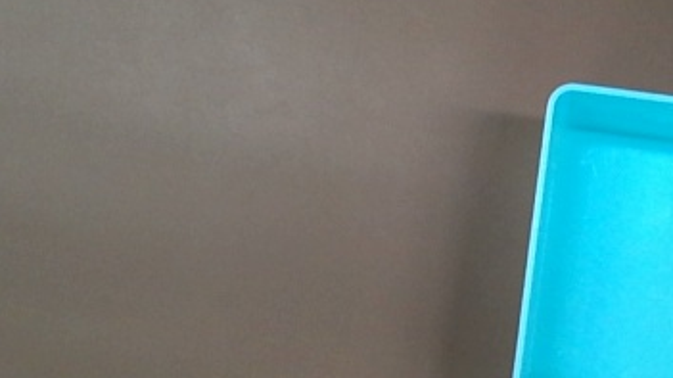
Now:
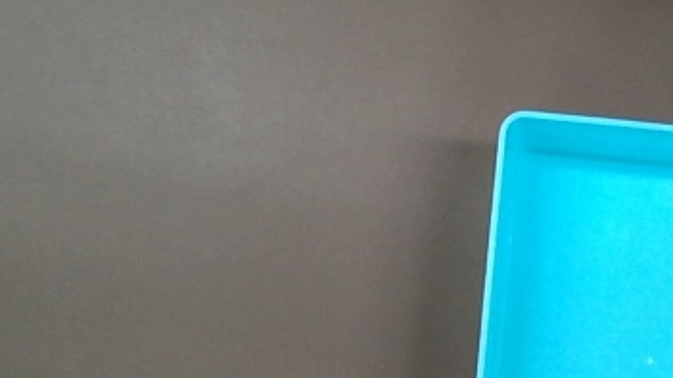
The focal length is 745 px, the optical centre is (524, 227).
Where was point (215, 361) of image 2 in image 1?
[242, 332]
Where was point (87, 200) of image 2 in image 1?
[114, 163]
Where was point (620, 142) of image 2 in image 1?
[668, 120]
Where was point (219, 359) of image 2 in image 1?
[246, 330]
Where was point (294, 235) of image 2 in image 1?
[326, 205]
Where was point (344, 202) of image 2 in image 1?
[378, 173]
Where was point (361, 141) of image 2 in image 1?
[398, 110]
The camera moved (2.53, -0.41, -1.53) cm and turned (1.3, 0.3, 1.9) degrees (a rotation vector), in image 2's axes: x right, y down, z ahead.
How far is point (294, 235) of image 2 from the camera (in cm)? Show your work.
Match in image 1: (326, 205)
Lens distortion: small
Without the rotation = (326, 205) rotated by (-1.3, -0.3, -1.9) degrees = (322, 229)
Disparity in x = 322 − 294 = 28 px
Pixels from centre = 322 − 524 = -202 px
Depth = (focal length × move right − pixels from centre × move ahead) ÷ disparity = (745 × 2.53 − (-202) × (-1.53)) ÷ 28 = (1884.85 − 309.06) ÷ 28 = 1575.79 ÷ 28 = 56.3 cm
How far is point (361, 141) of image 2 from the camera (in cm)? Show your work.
Match in image 1: (398, 110)
Lens distortion: small
Without the rotation = (398, 110) rotated by (-1.3, -0.3, -1.9) degrees = (391, 131)
Disparity in x = 391 − 361 = 30 px
Pixels from centre = 391 − 524 = -133 px
Depth = (focal length × move right − pixels from centre × move ahead) ÷ disparity = (745 × 2.53 − (-133) × (-1.53)) ÷ 30 = (1884.85 − 203.49) ÷ 30 = 1681.36 ÷ 30 = 56.0 cm
